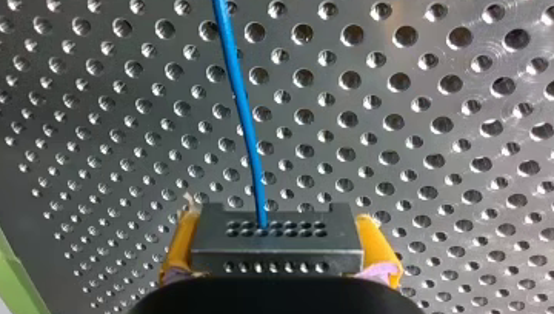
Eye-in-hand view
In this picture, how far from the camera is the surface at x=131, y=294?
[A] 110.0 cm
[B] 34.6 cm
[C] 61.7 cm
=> B
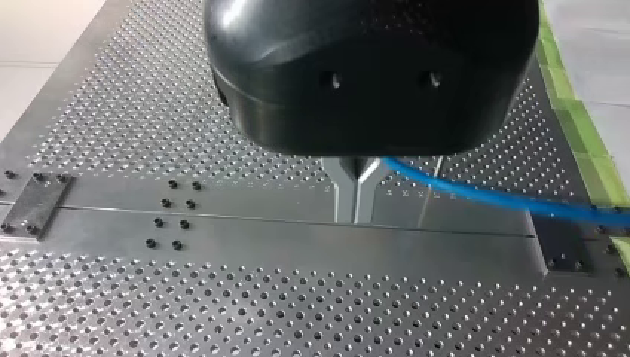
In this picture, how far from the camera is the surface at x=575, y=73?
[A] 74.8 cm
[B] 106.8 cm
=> A
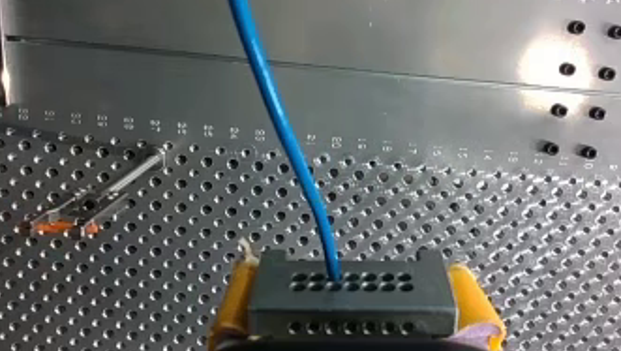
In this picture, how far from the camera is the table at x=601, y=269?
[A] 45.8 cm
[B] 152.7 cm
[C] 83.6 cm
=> A
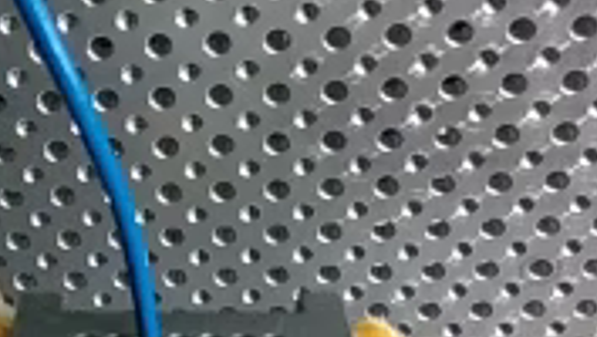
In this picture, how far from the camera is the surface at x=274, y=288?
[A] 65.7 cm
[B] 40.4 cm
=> B
